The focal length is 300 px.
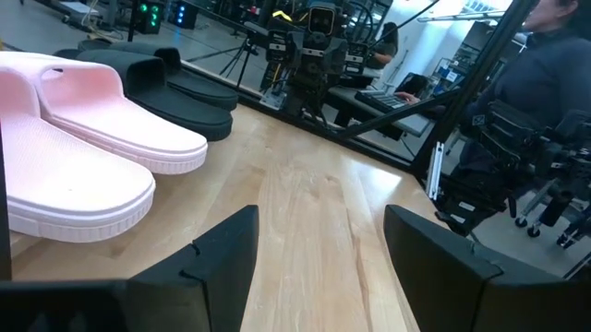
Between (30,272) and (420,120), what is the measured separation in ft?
2.567

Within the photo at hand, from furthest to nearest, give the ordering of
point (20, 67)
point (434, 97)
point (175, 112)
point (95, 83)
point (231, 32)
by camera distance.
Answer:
point (231, 32)
point (434, 97)
point (175, 112)
point (95, 83)
point (20, 67)

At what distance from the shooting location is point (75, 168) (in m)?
0.219

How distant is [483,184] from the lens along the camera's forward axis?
2.434 feet

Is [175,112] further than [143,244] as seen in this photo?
Yes

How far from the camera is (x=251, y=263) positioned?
93 mm

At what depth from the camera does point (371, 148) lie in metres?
0.790

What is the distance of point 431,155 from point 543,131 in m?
0.223

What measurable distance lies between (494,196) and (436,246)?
803 millimetres

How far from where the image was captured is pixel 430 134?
0.760 meters

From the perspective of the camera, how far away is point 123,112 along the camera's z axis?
31.4 centimetres

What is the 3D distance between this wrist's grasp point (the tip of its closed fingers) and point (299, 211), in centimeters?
31.7

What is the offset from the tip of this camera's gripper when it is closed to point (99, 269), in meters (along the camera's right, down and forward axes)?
(-0.168, 0.061, 0.126)

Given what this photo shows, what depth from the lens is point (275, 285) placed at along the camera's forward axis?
292 millimetres

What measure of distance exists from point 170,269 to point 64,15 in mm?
4683

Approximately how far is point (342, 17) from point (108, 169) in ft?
1.675

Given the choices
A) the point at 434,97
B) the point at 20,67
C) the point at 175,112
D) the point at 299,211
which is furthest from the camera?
the point at 434,97

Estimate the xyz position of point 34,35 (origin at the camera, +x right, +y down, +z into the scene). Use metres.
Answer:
(-2.408, -1.222, 2.710)

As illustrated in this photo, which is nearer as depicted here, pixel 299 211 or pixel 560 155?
pixel 299 211

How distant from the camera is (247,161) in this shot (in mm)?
489

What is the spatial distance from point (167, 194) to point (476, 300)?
1.114ft

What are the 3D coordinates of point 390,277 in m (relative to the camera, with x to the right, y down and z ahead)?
(0.116, 0.136, 0.374)

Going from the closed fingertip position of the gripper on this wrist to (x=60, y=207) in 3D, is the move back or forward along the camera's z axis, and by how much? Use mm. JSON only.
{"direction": "forward", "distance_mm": 79}

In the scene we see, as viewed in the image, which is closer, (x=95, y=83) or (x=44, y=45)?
(x=95, y=83)

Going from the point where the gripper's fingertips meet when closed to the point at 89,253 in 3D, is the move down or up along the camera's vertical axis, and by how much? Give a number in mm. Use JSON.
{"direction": "down", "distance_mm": 51}

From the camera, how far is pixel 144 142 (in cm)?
27.7

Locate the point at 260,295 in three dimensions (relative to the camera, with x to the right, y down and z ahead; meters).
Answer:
(-0.034, 0.117, 0.275)
